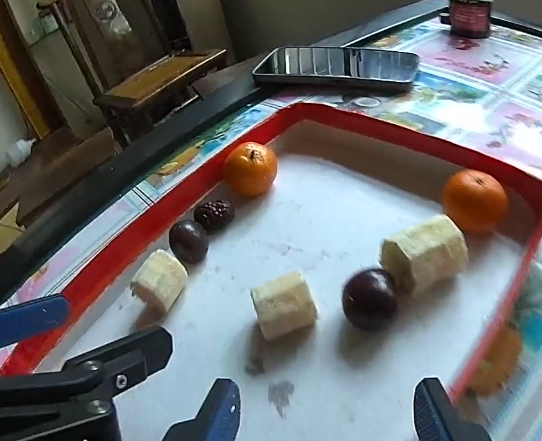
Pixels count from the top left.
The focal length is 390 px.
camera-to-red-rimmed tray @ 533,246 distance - 165 millimeters
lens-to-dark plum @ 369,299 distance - 167 millimeters
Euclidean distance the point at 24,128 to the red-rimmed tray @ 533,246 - 2109 millimeters
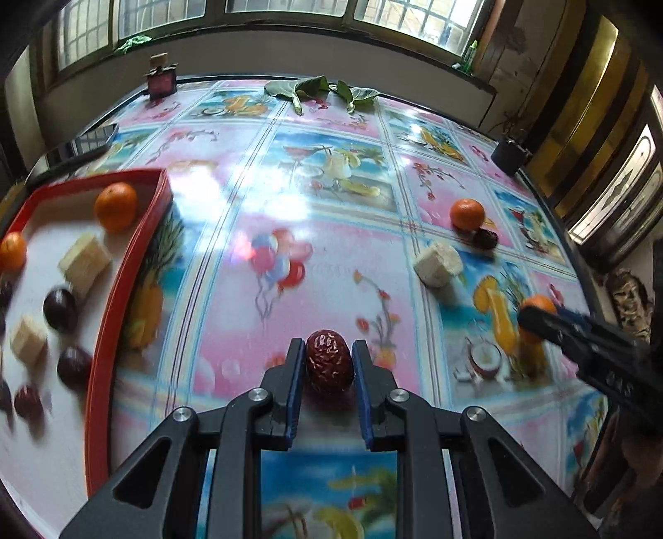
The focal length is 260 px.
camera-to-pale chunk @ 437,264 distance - 158 millimeters
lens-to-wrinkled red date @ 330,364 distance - 108 millimeters
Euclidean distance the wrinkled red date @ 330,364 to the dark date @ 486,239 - 183 millimeters
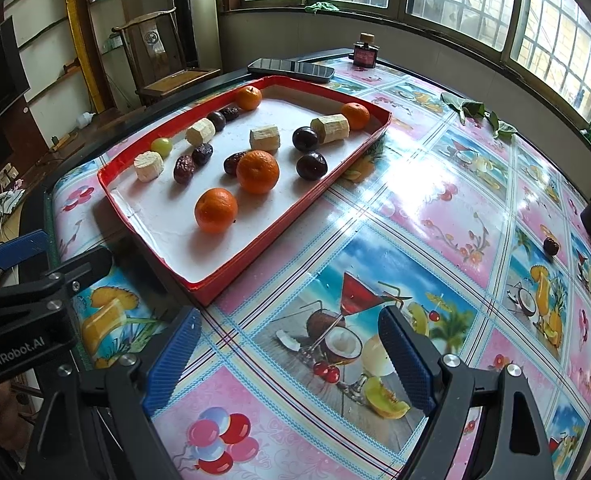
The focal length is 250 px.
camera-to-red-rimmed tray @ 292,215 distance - 178 millimeters
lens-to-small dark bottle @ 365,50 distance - 450 millimeters
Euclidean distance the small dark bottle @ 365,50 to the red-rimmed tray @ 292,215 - 540 millimeters
